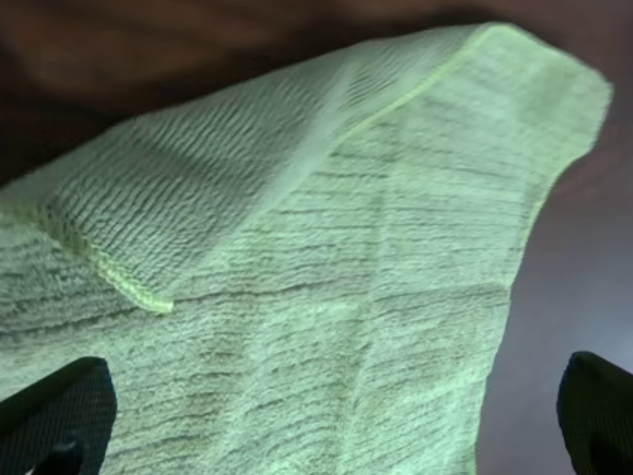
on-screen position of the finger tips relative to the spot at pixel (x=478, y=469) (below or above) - Above
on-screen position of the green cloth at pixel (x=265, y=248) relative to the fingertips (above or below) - Above
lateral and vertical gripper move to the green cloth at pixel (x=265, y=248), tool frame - Left 2.2 cm, down 2.1 cm
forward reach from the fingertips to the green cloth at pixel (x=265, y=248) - 8.4 cm
